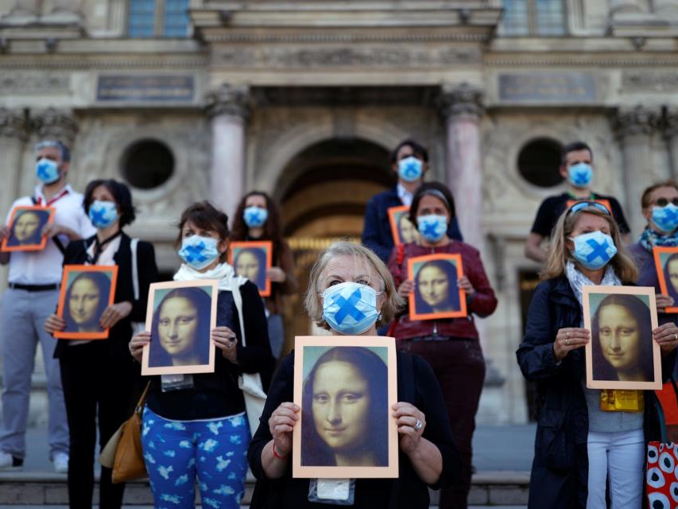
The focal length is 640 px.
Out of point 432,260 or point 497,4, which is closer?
point 432,260

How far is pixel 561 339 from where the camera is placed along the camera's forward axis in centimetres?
310

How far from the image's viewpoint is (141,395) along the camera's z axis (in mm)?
3775

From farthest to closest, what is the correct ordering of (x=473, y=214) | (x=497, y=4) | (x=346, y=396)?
(x=497, y=4) → (x=473, y=214) → (x=346, y=396)

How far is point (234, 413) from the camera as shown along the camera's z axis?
3.51 metres

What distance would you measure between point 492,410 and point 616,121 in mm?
7264

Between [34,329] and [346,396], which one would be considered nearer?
[346,396]

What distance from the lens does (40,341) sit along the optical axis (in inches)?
235

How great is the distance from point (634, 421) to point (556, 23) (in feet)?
50.2

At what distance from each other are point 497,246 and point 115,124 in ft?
30.8

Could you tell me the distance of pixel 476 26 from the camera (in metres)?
13.9

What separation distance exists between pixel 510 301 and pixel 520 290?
73 centimetres

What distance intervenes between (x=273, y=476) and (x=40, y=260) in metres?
4.40

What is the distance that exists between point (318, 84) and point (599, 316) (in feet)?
38.8

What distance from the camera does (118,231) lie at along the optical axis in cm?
482

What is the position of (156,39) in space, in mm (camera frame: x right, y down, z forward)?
(-4177, -4937, 14844)

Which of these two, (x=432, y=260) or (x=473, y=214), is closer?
(x=432, y=260)

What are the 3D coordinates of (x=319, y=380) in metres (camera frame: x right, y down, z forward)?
(-0.07, 0.45, 2.32)

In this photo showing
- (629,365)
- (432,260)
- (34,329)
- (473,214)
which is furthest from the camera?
(473,214)

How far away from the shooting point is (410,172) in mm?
5849

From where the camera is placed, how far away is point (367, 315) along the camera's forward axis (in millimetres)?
2459

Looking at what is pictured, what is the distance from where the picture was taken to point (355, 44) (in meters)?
14.2

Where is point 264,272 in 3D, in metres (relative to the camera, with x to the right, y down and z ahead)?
(-0.72, 0.17, 6.19)
